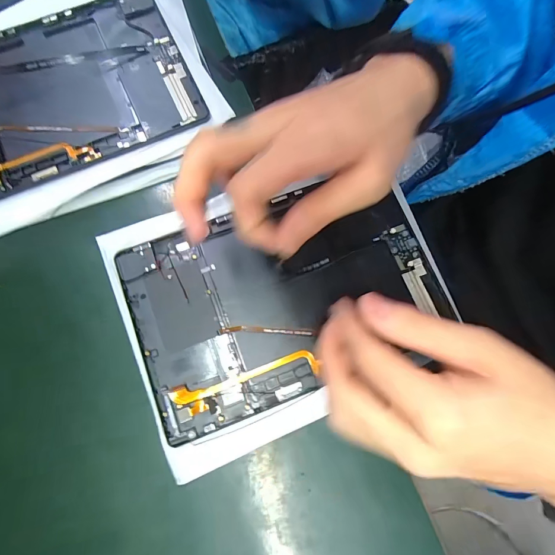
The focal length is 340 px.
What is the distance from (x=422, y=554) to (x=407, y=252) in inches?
8.47

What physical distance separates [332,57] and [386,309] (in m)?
0.56

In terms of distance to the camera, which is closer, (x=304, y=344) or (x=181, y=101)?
(x=304, y=344)

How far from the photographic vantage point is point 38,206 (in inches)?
10.87

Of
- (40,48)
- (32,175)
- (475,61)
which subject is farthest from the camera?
(40,48)

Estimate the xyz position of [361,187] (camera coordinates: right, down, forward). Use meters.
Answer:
(0.045, -0.048, 0.183)

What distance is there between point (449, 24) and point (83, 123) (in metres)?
0.28

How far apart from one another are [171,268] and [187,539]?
196 millimetres

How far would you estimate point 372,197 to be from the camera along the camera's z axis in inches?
7.38

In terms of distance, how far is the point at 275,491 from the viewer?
0.805 feet

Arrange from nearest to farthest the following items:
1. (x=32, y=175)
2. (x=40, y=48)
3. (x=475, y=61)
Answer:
(x=475, y=61) → (x=32, y=175) → (x=40, y=48)

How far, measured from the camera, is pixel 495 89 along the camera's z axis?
0.23m

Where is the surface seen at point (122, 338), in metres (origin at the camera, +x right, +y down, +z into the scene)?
(-0.126, 0.050, 0.278)

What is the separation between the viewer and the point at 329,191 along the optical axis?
184mm

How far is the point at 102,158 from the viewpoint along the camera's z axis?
0.28 m

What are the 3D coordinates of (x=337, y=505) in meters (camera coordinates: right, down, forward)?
(0.042, 0.161, 0.240)

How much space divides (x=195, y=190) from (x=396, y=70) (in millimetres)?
134

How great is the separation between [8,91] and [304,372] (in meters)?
0.34

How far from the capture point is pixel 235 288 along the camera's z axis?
27.8cm

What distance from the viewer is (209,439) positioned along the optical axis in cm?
24.5

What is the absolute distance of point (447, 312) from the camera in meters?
0.27

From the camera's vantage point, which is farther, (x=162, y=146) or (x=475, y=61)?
(x=162, y=146)
